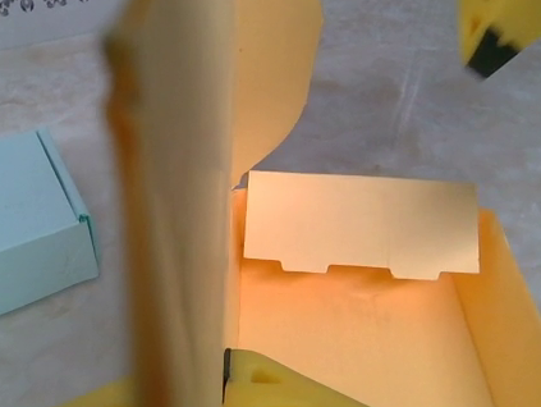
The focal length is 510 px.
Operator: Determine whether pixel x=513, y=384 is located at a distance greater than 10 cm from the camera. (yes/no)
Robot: yes
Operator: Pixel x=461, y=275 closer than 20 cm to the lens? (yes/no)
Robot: no
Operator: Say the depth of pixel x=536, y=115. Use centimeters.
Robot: roughly 45 cm
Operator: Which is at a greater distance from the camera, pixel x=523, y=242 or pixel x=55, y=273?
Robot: pixel x=523, y=242
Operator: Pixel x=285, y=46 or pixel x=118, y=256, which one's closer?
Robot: pixel x=285, y=46
